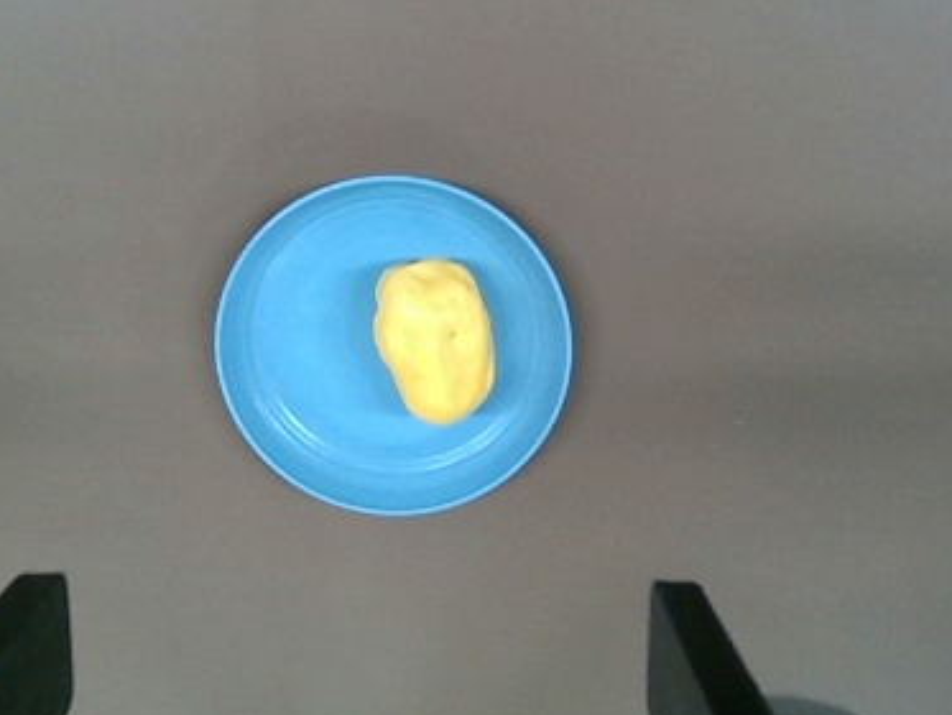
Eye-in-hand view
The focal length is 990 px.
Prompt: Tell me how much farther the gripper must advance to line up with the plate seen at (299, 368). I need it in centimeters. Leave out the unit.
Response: 39.9

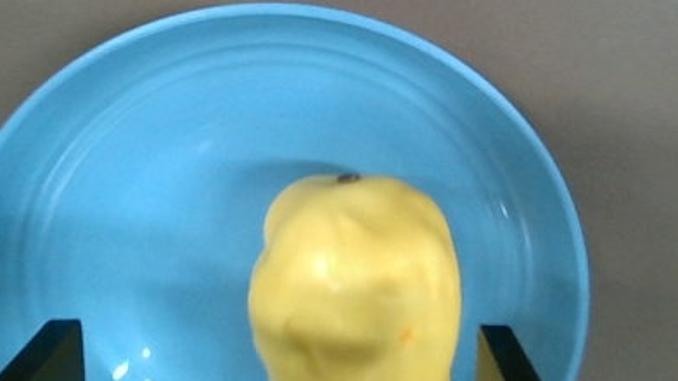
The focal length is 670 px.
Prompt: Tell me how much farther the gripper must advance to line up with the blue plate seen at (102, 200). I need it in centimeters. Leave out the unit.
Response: 5.0

